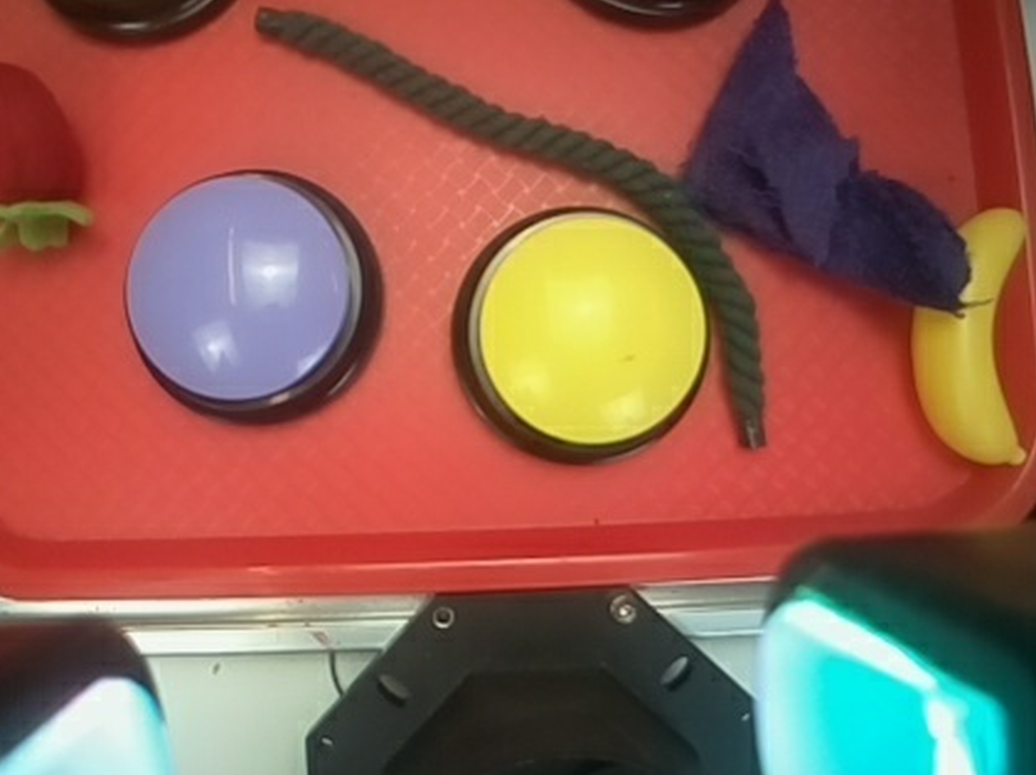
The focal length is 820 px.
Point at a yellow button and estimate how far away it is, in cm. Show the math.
Position in the image: (589, 333)
Edge pixels: (468, 391), (693, 279)
Apparent span = √((693 − 468)² + (391 − 279)²) = 251 px
Real span ≈ 8.0 cm
Depth = focal length × real span / apparent span = 820 × 8.0 / 251 = 26.1 cm
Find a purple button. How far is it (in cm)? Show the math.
Position in the image: (247, 289)
Edge pixels: (126, 297), (375, 297)
Apparent span = 375 − 126 = 249 px
Real span ≈ 8.0 cm
Depth = focal length × real span / apparent span = 820 × 8.0 / 249 = 26.3 cm
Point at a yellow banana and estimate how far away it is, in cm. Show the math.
Position in the image: (968, 367)
Edge pixels: (967, 458), (970, 219)
Apparent span = √((970 − 967)² + (458 − 219)²) = 239 px
Real span ≈ 8.4 cm
Depth = focal length × real span / apparent span = 820 × 8.4 / 239 = 28.8 cm
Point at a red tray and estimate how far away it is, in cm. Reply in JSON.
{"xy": [463, 515], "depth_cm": 28.9}
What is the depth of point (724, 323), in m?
0.280
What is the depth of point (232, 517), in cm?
28.7
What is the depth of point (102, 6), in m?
0.280
